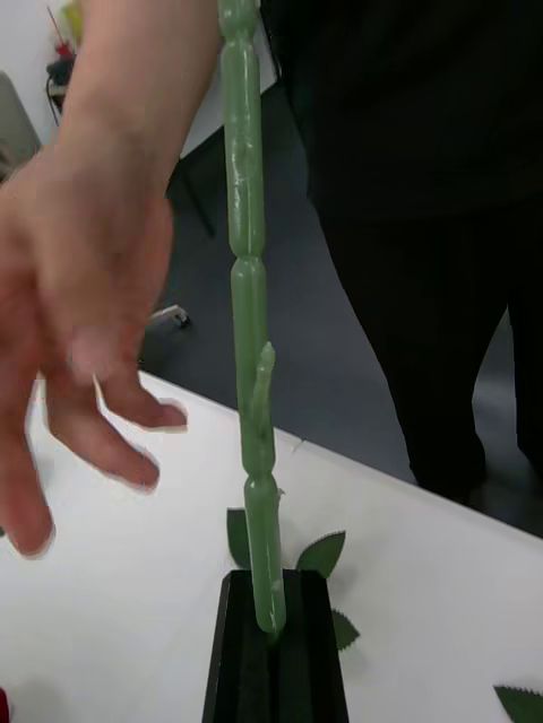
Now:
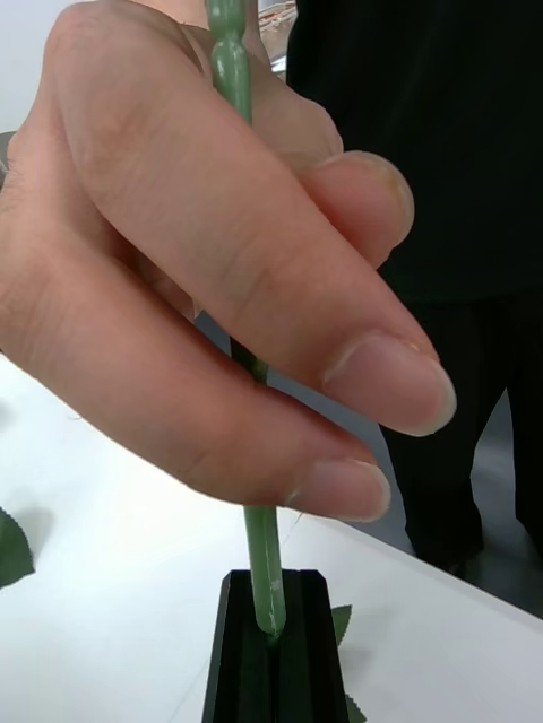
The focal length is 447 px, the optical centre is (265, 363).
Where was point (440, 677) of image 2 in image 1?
[431, 591]
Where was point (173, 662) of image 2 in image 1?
[174, 594]
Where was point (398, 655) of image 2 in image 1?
[391, 574]
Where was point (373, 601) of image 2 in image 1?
[366, 526]
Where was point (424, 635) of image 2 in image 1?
[416, 554]
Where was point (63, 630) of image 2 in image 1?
[69, 572]
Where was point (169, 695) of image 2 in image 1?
[171, 623]
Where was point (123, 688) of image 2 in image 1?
[129, 619]
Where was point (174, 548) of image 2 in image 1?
[171, 489]
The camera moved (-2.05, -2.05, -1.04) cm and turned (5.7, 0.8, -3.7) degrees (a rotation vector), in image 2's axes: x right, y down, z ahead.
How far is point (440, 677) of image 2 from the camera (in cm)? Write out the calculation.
In image 1: (431, 591)
Lens distortion: too large to triangulate
Depth ≈ 31.9 cm
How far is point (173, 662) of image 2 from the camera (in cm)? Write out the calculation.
In image 1: (174, 594)
Lens distortion: too large to triangulate
Depth ≈ 37.1 cm
